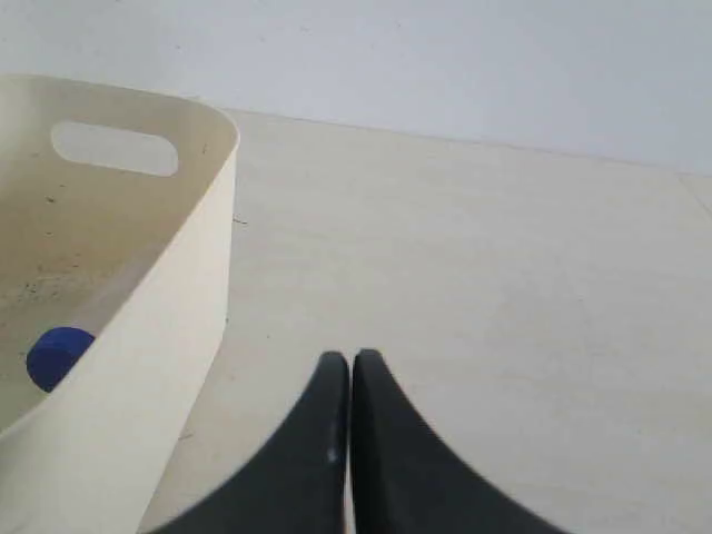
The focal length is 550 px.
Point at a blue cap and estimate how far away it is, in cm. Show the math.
Position in the image: (58, 355)
Opposite edges: (32, 381), (76, 328)
Size in pixels = sqrt((76 - 32)^2 + (381 - 328)^2) = 69 px
Real size ≈ 3.3 cm
Distance = focal length * real size / size in pixels = 550 * 3.3 / 69 = 26.3 cm
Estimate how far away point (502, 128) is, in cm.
65.3
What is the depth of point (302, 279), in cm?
41.6
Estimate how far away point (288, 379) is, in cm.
33.6
